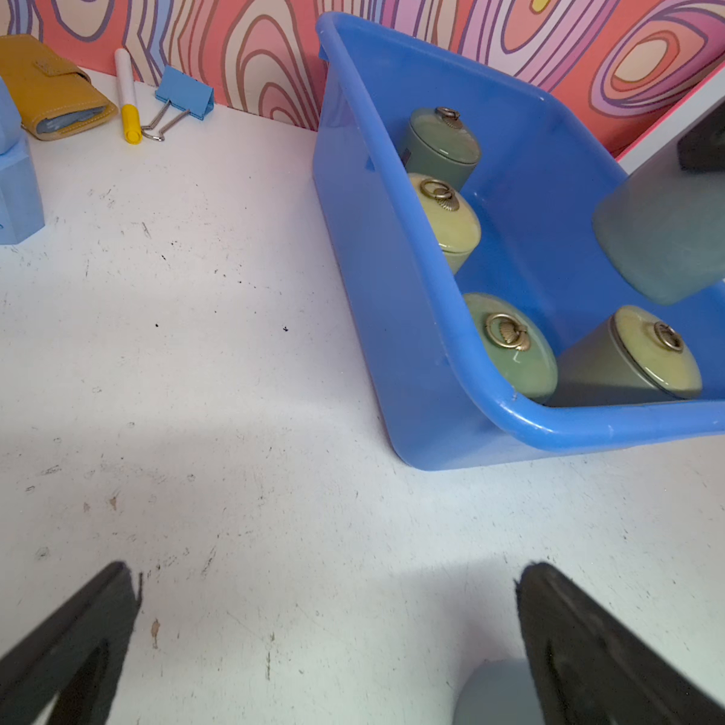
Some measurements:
the grey-blue tea canister at pixel (710, 225) approach-axis distance ahead of gripper	166 mm
planar fingertip move to the grey-blue tea canister at pixel (710, 225)	right 210 mm, up 48 mm
